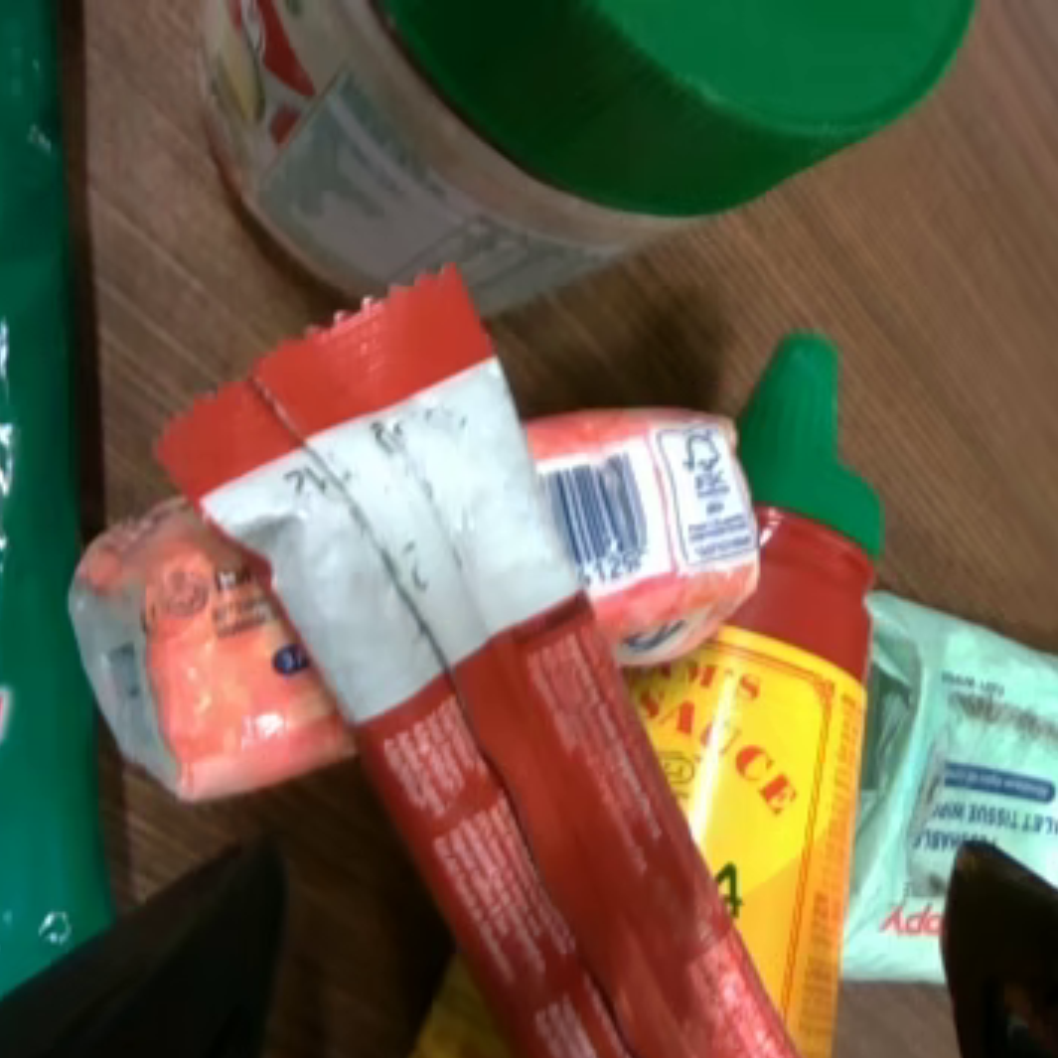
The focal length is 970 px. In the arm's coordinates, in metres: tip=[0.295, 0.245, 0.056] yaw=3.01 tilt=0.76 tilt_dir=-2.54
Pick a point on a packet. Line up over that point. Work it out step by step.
Packet: at (1011, 755)
Going straight down, the gripper lands at: (611, 888)
Gap right in the picture ≈ 0.128 m
Gap up in the picture ≈ -0.005 m (measured parallel to the ground, though from here the point appears above the landing spot)
Picture right, in the arm's axes = (cos(yaw), sin(yaw)) = (cos(3.01), sin(3.01)) = (-0.991, 0.131)
Picture up, in the arm's axes = (-sin(yaw), cos(yaw)) = (-0.131, -0.991)
Move = gap right × picture right + gap up × picture up = 0.128 × (-0.991, 0.131) + (-0.005) × (-0.131, -0.991) = (-0.126, 0.022) m
New position = tip + move = (0.295, 0.245) + (-0.126, 0.022) = (0.169, 0.267) m
Length of the move = √((-0.126)² + 0.022²) = 0.128 m
Lined up already (within 0.02 m)? 0.128 ≥ 0.02, so no
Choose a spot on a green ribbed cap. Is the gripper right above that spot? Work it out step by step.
Green ribbed cap: at (660, 102)
Going straight down, the gripper lands at: (611, 888)
Gap right in the picture ≈ -0.005 m (measured parallel to the ground, though from here the point appears right of the landing spot)
Gap up in the picture ≈ 0.072 m
Picture right, in the arm's axes = (cos(yaw), sin(yaw)) = (cos(3.01), sin(3.01)) = (-0.991, 0.131)
Picture up, in the arm's axes = (-sin(yaw), cos(yaw)) = (-0.131, -0.991)
Move = gap right × picture right + gap up × picture up = -0.005 × (-0.991, 0.131) + 0.072 × (-0.131, -0.991) = (-0.004, -0.072) m
New position = tip + move = (0.295, 0.245) + (-0.004, -0.072) = (0.291, 0.173) m
Length of the move = √((-0.004)² + (-0.072)²) = 0.072 m
Lined up (within 0.02 m)? 0.072 ≥ 0.02, so no
